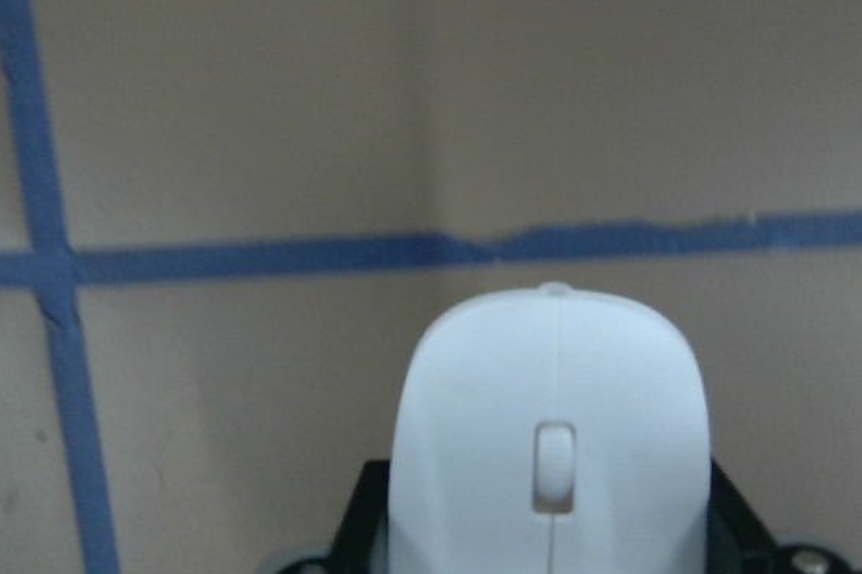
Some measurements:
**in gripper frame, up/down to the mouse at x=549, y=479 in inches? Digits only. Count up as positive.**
0.6

